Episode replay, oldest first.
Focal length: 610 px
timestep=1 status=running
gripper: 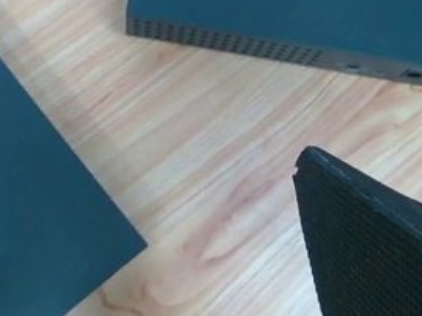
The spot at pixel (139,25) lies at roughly two hundred sixty-one millimetres from the camera.
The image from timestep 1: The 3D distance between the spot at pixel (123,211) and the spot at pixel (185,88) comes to sixty-two millimetres.
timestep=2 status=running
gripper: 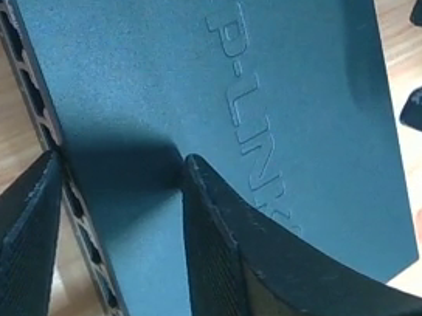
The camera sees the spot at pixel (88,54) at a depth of one hundred thirty-two millimetres.
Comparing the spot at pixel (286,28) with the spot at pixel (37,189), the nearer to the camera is the spot at pixel (37,189).
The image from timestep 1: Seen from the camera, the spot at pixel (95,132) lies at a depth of two hundred sixty-seven millimetres.
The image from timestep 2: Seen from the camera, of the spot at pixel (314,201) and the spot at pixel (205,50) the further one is the spot at pixel (314,201).
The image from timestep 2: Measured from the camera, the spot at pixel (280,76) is one hundred sixty-four millimetres away.
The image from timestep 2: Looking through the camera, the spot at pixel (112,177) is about one hundred forty-three millimetres away.
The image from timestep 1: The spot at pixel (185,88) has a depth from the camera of two hundred seventy-six millimetres.
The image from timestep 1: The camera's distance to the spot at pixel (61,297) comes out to two hundred thirty millimetres.
